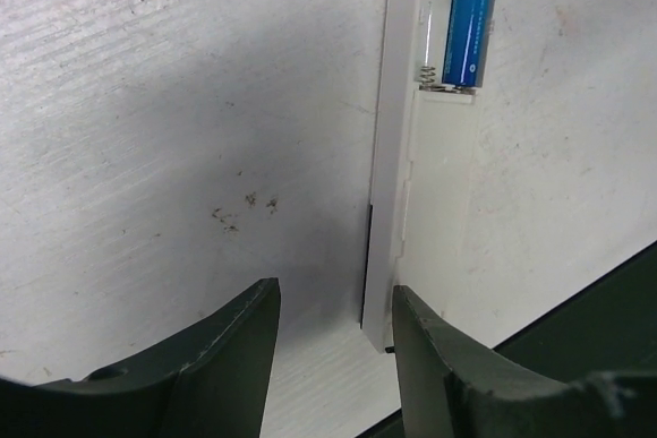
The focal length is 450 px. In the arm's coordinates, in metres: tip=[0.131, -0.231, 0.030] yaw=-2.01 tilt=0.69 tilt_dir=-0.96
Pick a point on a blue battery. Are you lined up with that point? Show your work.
Blue battery: at (458, 73)
Where the gripper would land if lowered straight down: (317, 273)
Offset right in the image ≈ 0.041 m
Offset up in the image ≈ 0.071 m
Image right, in the arm's axes = (cos(yaw), sin(yaw)) = (cos(-2.01), sin(-2.01)) = (-0.425, -0.905)
Image up, in the arm's axes = (-sin(yaw), cos(yaw)) = (0.905, -0.425)
Move = offset right × image right + offset up × image up = 0.041 × (-0.425, -0.905) + 0.071 × (0.905, -0.425) = (0.047, -0.067) m
Target = tip + move = (0.131, -0.231) + (0.047, -0.067) = (0.178, -0.298) m
Distance to move = √(0.047² + (-0.067)²) = 0.082 m
Lined up (within 0.02 m)? 0.082 ≥ 0.02, so no
